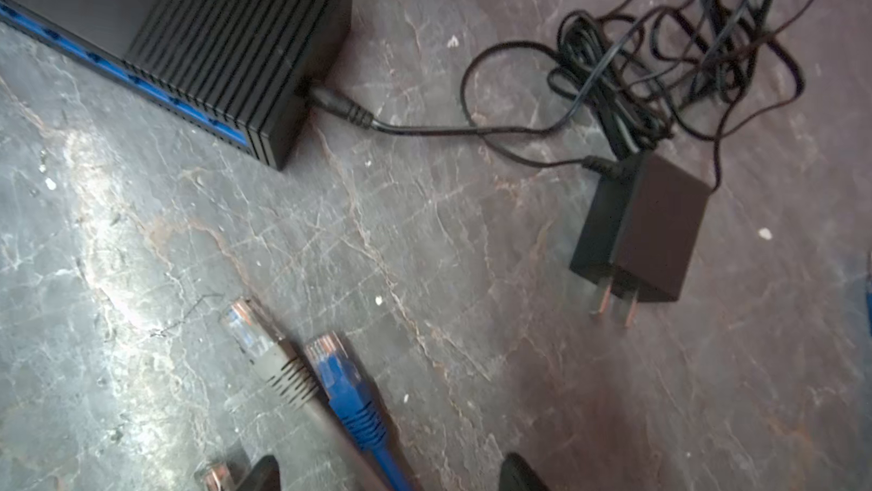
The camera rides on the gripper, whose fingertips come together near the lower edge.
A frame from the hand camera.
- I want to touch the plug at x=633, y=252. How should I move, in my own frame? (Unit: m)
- right: 0.100 metres, up: 0.029 metres, forward: 0.068 metres
